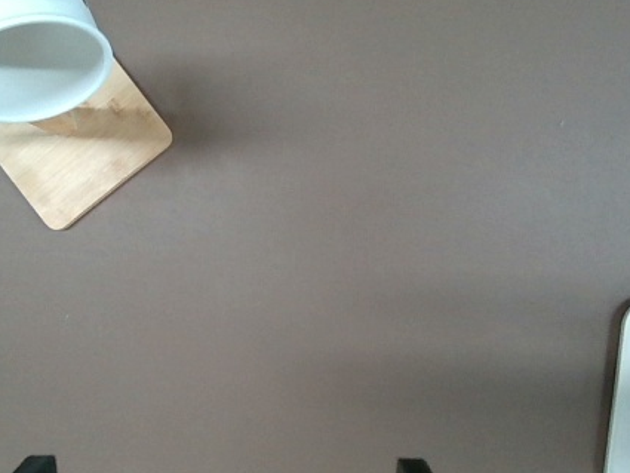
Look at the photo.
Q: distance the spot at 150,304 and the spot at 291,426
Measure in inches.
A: 7.7 in
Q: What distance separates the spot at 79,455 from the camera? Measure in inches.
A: 22.8 in
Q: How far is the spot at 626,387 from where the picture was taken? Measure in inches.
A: 23.9 in
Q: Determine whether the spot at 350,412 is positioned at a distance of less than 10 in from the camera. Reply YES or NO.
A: NO
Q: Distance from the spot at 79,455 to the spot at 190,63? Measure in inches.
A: 16.9 in
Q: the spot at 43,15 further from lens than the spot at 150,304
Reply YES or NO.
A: NO
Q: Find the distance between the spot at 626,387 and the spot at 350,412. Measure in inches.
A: 11.1 in
